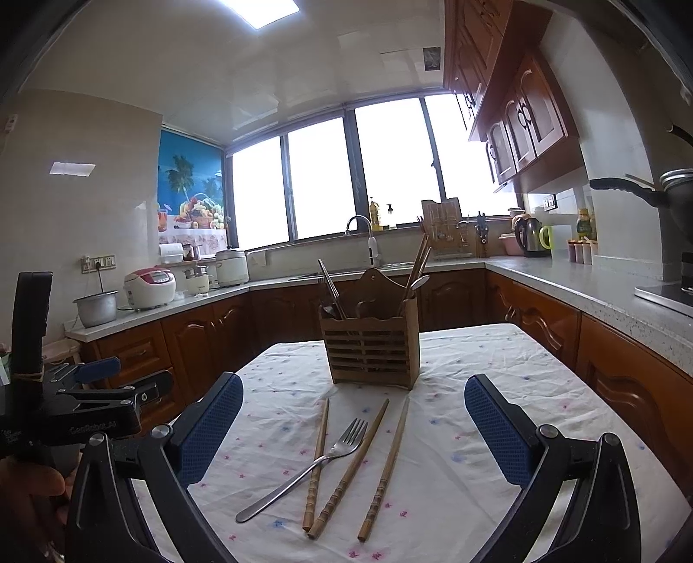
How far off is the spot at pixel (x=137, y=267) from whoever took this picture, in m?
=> roughly 1.313 m
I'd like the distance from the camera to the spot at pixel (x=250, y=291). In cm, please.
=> roughly 164.0 cm
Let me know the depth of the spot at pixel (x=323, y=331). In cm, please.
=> roughly 43.4 cm
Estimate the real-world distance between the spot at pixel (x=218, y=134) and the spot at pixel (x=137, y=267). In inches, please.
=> roughly 60.5 in
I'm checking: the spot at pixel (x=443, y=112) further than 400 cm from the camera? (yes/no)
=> no
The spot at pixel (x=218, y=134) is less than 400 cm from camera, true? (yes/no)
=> yes
